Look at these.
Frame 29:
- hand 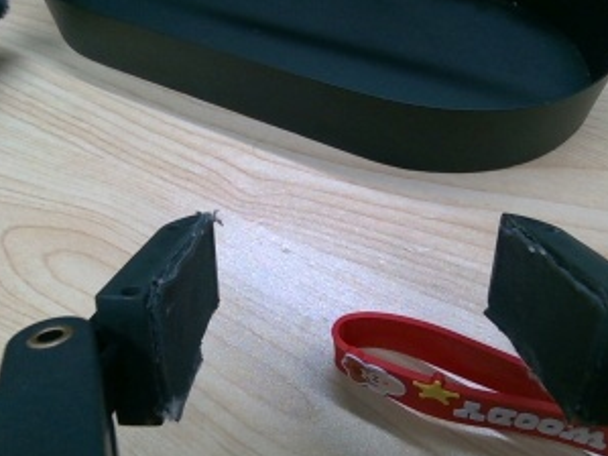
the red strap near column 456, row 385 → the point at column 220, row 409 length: 0.061 metres
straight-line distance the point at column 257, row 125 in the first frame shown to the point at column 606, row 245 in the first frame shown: 0.139 metres
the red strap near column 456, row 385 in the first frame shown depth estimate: 0.102 metres
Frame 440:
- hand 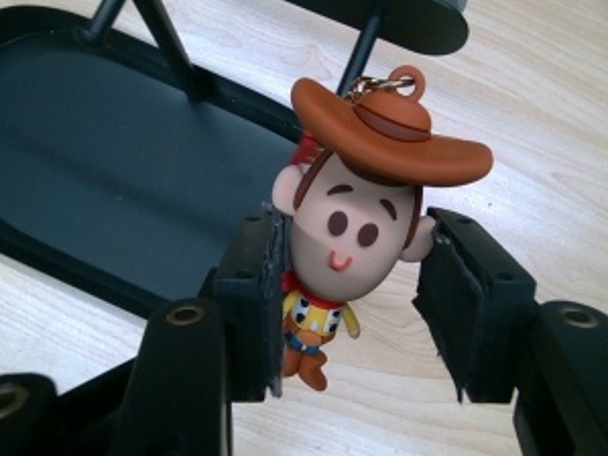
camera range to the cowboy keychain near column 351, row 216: 0.094 metres
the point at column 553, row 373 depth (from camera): 0.063 metres
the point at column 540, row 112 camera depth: 0.314 metres
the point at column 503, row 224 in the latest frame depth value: 0.306 metres
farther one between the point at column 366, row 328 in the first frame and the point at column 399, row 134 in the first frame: the point at column 399, row 134 in the first frame
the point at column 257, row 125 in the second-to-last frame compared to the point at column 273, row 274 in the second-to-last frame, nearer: the point at column 273, row 274 in the second-to-last frame
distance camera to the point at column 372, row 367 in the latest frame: 0.295 metres
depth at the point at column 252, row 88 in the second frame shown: 0.308 metres
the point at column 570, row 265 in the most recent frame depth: 0.305 metres
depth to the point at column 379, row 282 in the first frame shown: 0.140 metres
